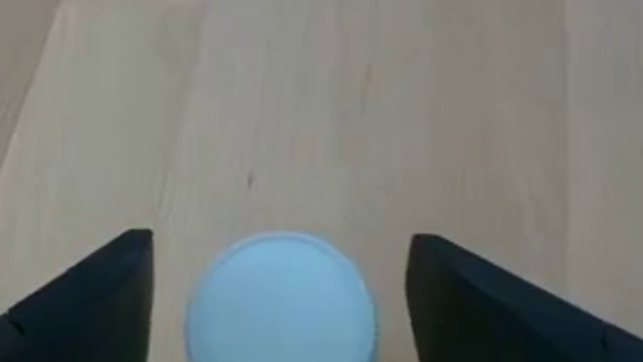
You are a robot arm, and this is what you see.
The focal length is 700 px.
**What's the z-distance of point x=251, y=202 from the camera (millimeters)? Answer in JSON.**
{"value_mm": 170}

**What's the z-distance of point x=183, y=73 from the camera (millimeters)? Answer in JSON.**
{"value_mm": 186}

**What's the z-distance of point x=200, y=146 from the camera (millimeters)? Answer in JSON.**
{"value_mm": 177}

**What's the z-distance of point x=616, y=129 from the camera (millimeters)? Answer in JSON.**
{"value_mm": 171}

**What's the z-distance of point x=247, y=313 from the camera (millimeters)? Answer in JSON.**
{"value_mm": 95}

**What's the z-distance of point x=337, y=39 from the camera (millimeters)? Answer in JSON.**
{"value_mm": 186}

